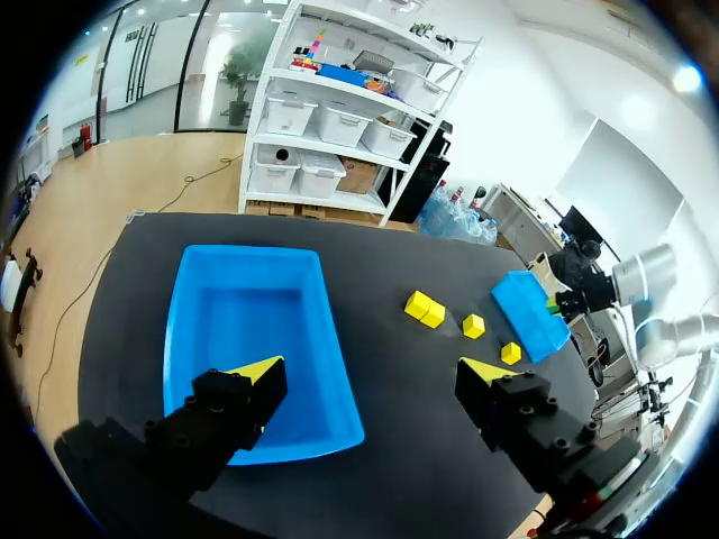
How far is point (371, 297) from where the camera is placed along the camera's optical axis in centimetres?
37.7

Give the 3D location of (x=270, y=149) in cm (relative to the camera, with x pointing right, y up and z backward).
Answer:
(-60.4, 75.2, -119.1)

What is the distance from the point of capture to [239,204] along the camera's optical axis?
1332 mm

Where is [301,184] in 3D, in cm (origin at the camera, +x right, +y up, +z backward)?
(-44.9, 58.7, -142.1)

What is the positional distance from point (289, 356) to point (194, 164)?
208.3 centimetres

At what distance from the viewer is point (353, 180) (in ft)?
5.507

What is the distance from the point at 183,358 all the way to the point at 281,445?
135mm

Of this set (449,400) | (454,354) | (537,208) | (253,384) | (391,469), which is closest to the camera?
(253,384)

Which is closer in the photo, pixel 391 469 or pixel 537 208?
pixel 391 469

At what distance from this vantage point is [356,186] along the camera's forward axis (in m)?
1.739

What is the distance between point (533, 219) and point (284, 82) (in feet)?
8.304

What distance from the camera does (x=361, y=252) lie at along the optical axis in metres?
0.442

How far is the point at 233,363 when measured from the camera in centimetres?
22.1

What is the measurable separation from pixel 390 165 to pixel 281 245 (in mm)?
1337

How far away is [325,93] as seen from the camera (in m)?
1.309

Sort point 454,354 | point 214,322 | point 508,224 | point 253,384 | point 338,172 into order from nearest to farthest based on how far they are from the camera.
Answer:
point 253,384
point 214,322
point 454,354
point 338,172
point 508,224

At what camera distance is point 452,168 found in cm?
211.5

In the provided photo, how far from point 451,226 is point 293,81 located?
1680 mm

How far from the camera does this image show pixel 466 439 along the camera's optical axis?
0.261m

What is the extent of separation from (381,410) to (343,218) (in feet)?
5.408

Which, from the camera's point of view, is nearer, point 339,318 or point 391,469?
point 391,469

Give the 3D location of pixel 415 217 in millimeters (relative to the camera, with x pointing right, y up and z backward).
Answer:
(413, 531, -2121)

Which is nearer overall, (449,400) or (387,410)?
(387,410)
